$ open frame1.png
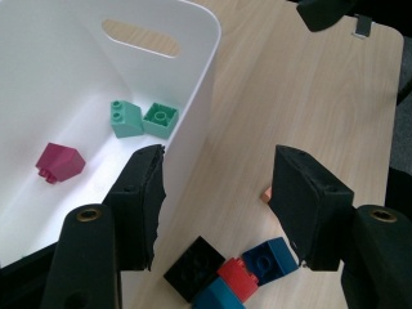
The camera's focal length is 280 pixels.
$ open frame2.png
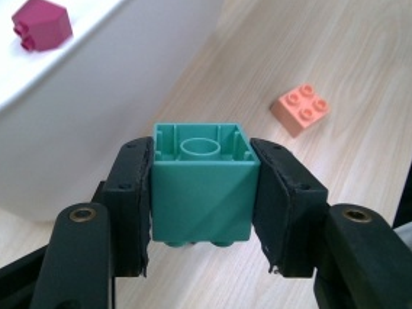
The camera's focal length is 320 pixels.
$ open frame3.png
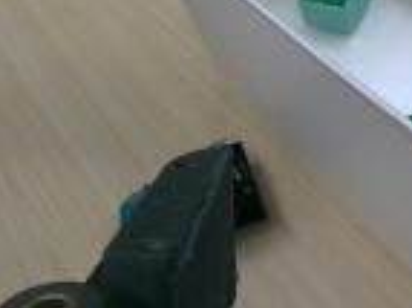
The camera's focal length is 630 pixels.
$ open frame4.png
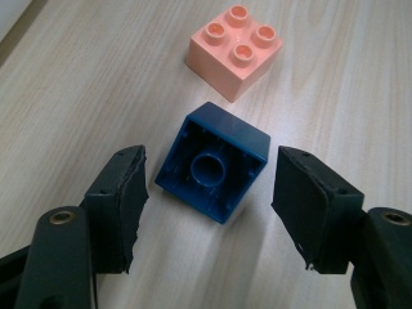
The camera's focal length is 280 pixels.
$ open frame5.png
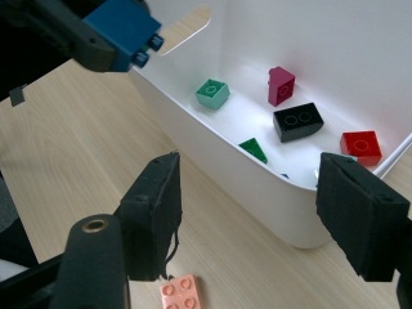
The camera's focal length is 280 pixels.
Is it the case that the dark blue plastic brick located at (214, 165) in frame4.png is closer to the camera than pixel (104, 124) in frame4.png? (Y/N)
Y.
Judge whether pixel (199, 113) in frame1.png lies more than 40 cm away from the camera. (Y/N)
N.
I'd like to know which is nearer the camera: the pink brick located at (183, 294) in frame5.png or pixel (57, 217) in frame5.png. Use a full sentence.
Weighing the pink brick located at (183, 294) in frame5.png against pixel (57, 217) in frame5.png for camera distance, the nearer is the pink brick located at (183, 294) in frame5.png.
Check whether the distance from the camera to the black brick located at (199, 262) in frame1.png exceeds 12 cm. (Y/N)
Y.
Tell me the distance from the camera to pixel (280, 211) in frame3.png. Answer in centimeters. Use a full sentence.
Relative to the camera, pixel (280, 211) in frame3.png sits at a depth of 32.0 cm.
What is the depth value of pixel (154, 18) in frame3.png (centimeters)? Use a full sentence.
The z-distance from the camera to pixel (154, 18) in frame3.png is 42.0 cm.
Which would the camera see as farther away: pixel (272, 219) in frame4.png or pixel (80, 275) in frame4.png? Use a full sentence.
Between pixel (272, 219) in frame4.png and pixel (80, 275) in frame4.png, the more distant from the lens is pixel (272, 219) in frame4.png.
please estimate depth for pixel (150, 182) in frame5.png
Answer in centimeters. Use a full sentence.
The camera sees pixel (150, 182) in frame5.png at a depth of 7.1 cm.
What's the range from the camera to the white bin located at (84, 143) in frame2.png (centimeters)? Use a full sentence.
Measured from the camera, the white bin located at (84, 143) in frame2.png is 15.0 cm away.
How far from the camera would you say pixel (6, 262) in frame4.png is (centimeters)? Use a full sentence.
The z-distance from the camera to pixel (6, 262) in frame4.png is 5.8 cm.
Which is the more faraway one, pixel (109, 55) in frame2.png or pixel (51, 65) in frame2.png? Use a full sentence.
In terms of distance to the camera, between pixel (109, 55) in frame2.png and pixel (51, 65) in frame2.png the larger belongs to pixel (109, 55) in frame2.png.
